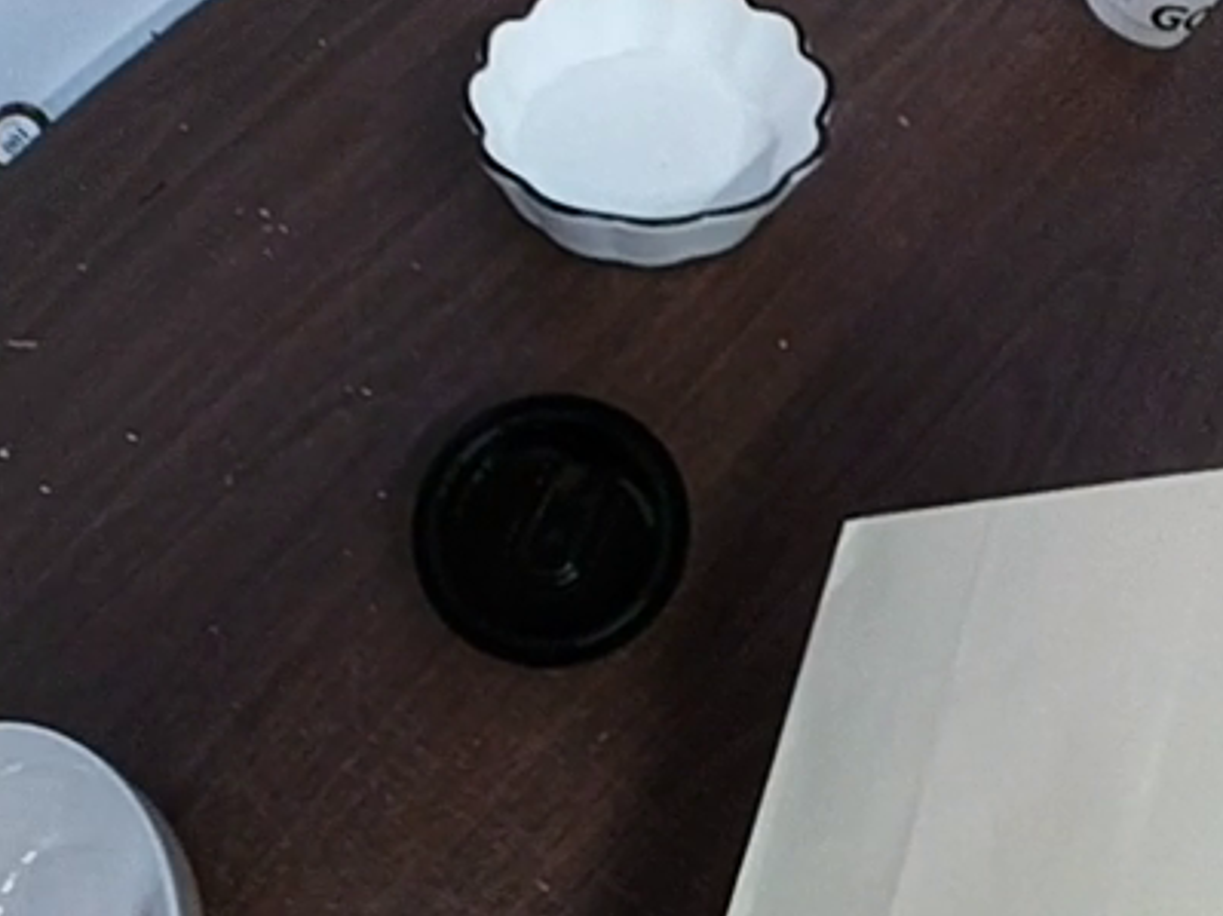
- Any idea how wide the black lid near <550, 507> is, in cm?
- 8.8cm
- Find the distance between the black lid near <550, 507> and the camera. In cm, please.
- 33.8cm
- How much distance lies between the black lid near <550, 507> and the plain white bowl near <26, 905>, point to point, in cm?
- 22.3cm
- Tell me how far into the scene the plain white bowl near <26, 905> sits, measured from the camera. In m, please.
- 0.266m
